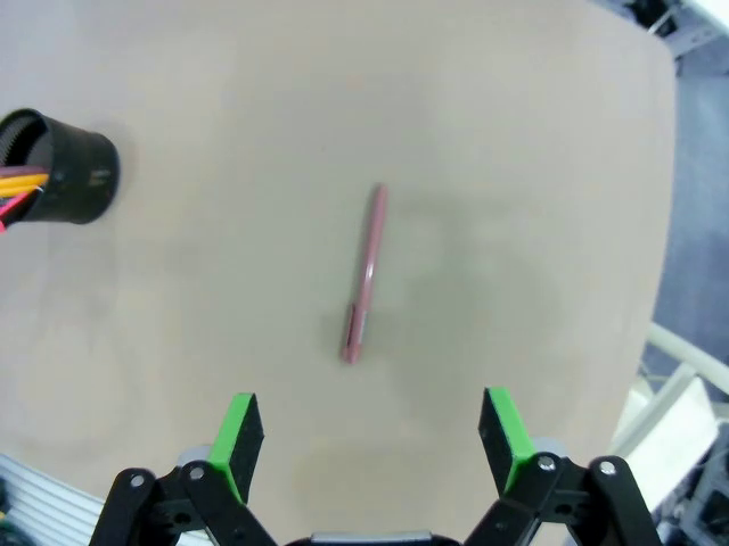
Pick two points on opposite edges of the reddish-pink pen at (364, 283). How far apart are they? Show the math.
True span ≈ 13.7 cm
Edge pixels: (348, 362), (385, 187)
Apparent span = √((385 - 348)² + (362 - 187)²) = 179 px
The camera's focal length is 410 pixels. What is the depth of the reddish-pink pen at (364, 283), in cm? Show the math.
Depth = focal length · true span / apparent span = 410 · 13.7 / 179 = 31.4 cm
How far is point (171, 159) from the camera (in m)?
0.300
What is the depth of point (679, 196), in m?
1.294
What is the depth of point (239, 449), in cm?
11.3
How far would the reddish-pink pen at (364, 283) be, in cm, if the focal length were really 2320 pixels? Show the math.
Depth = focal length · true span / apparent span = 2320 · 13.7 / 179 = 177.6 cm
